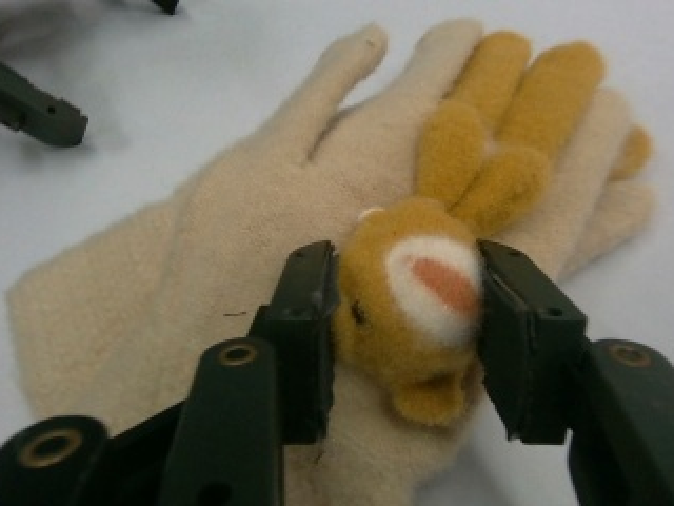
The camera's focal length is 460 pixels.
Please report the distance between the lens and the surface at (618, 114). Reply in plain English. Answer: Relative to the camera, the surface at (618, 114) sits at a depth of 0.132 meters.
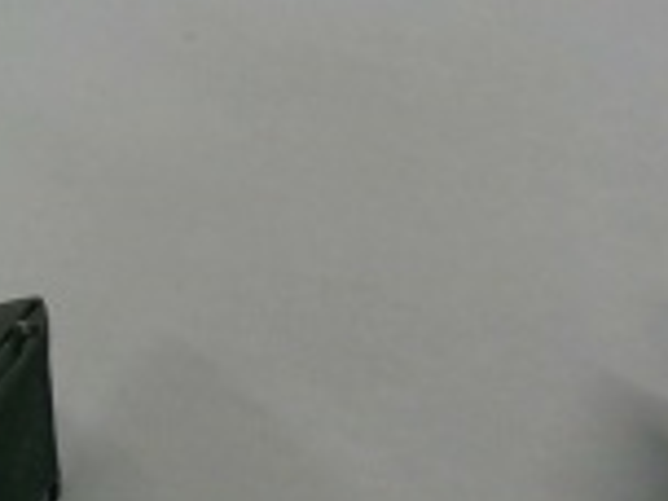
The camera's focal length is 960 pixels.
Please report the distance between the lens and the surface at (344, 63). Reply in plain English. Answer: Relative to the camera, the surface at (344, 63) sits at a depth of 0.140 meters.
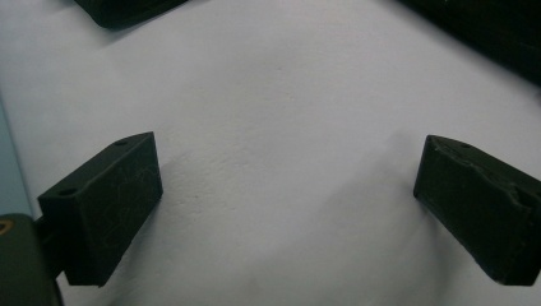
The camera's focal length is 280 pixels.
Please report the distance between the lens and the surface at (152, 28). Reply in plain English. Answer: Relative to the camera, the surface at (152, 28) sits at a depth of 0.130 meters.
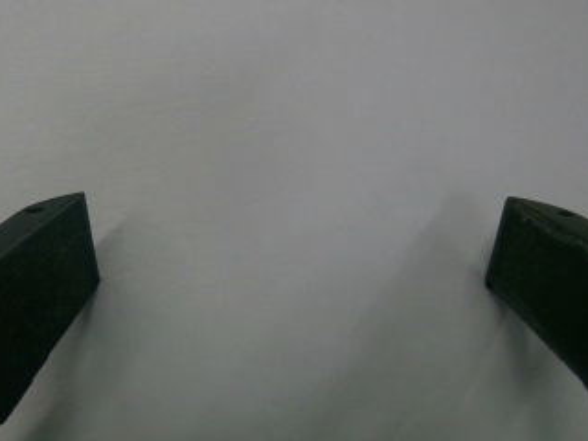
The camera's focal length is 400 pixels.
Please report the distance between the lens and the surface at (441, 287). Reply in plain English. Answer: Relative to the camera, the surface at (441, 287) sits at a depth of 0.102 meters.
